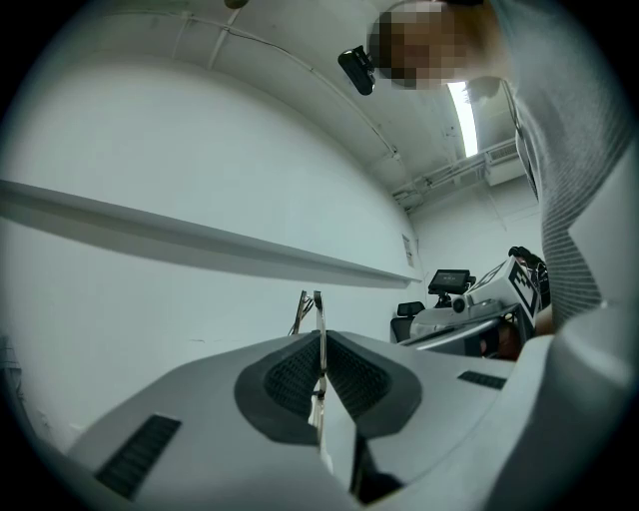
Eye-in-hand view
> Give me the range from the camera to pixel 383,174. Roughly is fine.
Approximately 219 centimeters.
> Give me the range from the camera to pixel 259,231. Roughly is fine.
Approximately 71 centimeters.
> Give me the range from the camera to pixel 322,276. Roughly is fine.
Approximately 113 centimeters.
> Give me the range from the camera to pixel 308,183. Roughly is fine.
Approximately 107 centimeters.
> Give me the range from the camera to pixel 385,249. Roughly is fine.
Approximately 169 centimeters.
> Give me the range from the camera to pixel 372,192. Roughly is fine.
Approximately 195 centimeters.
